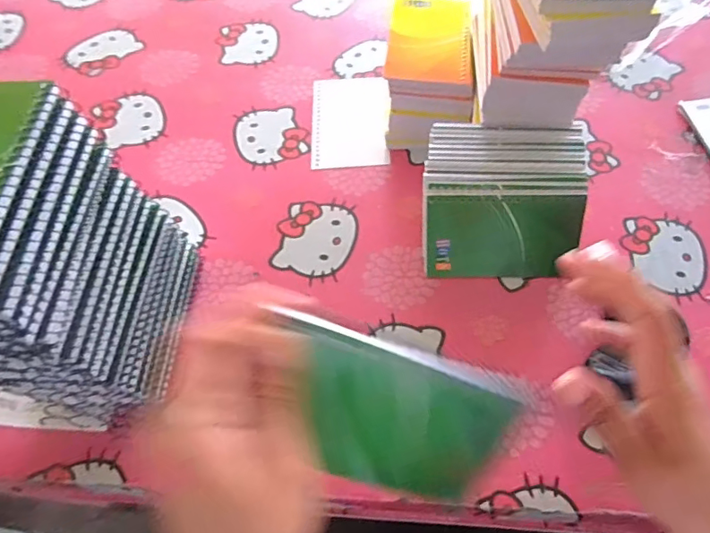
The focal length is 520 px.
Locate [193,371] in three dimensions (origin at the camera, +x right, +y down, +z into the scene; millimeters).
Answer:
(-59, 39, 210)

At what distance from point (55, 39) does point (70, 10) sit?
0.060 m

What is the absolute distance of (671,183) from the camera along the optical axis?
0.480 meters

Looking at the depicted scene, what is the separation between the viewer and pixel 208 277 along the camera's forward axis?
0.484 meters

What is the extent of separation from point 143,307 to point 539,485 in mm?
308

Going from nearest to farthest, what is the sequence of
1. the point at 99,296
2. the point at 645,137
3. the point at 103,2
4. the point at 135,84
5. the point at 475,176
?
1. the point at 99,296
2. the point at 475,176
3. the point at 645,137
4. the point at 135,84
5. the point at 103,2

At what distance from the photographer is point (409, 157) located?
0.530 metres

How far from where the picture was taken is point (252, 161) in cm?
55.1

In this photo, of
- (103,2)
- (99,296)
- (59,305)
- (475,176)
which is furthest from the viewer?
(103,2)

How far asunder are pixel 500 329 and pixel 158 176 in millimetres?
365

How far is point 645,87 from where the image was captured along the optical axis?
544 mm

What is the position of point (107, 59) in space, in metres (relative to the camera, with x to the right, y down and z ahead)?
(-0.284, -0.245, 0.656)

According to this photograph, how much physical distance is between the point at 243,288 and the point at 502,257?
0.742 feet

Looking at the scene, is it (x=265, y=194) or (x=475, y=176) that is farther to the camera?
(x=265, y=194)

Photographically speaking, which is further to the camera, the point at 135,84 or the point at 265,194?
the point at 135,84

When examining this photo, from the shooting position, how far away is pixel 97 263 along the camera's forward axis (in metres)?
0.346

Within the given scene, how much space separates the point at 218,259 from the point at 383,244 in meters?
0.148

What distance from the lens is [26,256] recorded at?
288mm

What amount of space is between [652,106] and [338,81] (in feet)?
1.152

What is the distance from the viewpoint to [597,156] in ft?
1.653

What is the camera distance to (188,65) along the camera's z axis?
0.634 metres

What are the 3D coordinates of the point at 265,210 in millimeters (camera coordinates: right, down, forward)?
(-81, -55, 519)

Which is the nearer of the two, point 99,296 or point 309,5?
point 99,296
